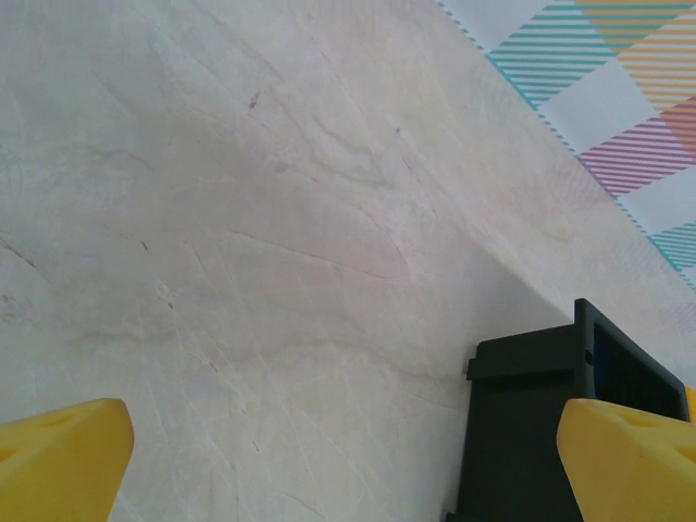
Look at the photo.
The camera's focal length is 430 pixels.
<question>Which direction and how far sideways to align the fingertips with the black bin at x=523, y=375 (cm)? No need to be exact. Tell me briefly.</question>
<answer>Probably 10 cm to the right.</answer>
<question>How much approach distance remains between the fingertips and the black bin (cm)? No need to be exact. Tell me briefly.</question>
<answer>12 cm forward.</answer>
